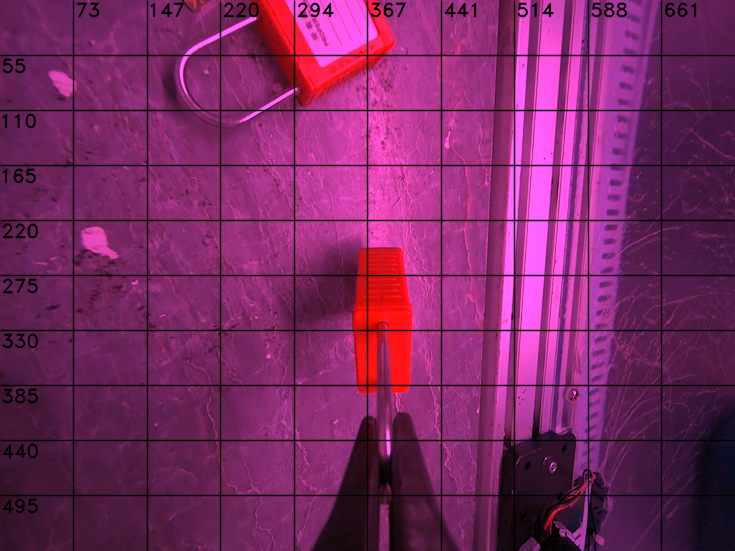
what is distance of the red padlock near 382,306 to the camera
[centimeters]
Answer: approximately 10.4 cm
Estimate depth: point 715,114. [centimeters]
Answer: approximately 26.3 cm
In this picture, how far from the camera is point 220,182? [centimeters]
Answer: approximately 13.3 cm
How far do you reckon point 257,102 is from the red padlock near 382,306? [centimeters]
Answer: approximately 9.9 cm
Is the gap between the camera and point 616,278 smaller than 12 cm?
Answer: no
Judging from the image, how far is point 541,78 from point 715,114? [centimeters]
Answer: approximately 23.0 cm
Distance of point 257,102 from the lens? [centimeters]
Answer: approximately 13.3 cm
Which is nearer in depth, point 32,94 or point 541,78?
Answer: point 32,94
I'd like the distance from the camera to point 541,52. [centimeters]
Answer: approximately 18.3 cm
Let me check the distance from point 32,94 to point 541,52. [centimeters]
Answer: approximately 24.6 cm
